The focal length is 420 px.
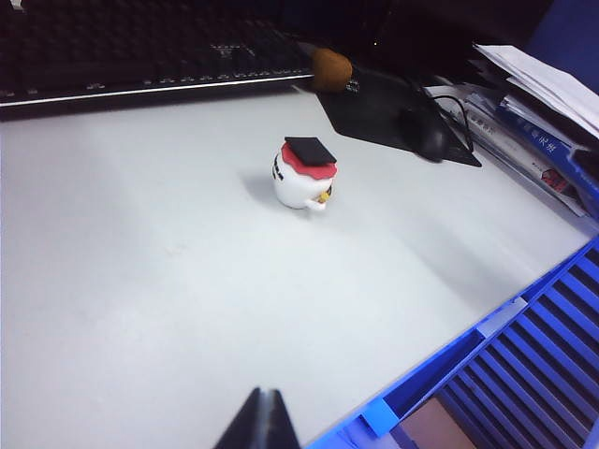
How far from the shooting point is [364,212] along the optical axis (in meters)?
0.422

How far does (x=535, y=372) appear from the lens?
3.456ft

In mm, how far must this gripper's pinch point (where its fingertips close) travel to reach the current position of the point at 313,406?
162

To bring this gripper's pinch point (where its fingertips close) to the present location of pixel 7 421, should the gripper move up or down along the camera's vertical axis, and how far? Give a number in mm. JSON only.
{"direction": "down", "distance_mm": 48}

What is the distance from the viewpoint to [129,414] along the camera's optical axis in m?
0.205

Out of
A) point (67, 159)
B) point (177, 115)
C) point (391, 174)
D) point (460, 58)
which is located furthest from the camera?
point (460, 58)

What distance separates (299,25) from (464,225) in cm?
45.4

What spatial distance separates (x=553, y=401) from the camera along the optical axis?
103.2cm

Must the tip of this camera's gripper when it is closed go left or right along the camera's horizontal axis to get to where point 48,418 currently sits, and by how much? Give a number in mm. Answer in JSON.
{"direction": "left", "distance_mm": 107}

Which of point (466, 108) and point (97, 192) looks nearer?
point (97, 192)

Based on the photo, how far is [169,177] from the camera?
0.349 metres

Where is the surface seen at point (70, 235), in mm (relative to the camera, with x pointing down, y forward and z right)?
(6, 270, -150)

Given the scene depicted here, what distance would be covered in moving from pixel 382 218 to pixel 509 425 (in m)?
0.999

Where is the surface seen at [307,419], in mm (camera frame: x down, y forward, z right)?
(107, 235, 0)

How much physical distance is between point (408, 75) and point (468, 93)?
11.5 centimetres

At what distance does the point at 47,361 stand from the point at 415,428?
1146mm

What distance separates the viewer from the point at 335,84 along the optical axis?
2.012 ft

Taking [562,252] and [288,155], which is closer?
[288,155]

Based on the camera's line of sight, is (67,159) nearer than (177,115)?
Yes

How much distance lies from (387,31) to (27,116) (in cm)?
58.0

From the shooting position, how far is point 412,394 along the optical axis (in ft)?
3.345

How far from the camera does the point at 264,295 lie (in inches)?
11.48

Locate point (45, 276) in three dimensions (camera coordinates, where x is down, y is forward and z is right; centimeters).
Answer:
(2.9, 24.2, -14.9)

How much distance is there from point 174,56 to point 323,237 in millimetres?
243

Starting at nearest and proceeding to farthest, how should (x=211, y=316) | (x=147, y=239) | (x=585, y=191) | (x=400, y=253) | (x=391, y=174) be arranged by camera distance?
(x=211, y=316)
(x=147, y=239)
(x=400, y=253)
(x=391, y=174)
(x=585, y=191)

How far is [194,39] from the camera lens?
47.4 cm

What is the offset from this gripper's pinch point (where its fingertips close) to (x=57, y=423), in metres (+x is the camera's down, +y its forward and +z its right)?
(0.051, 0.096, -0.103)
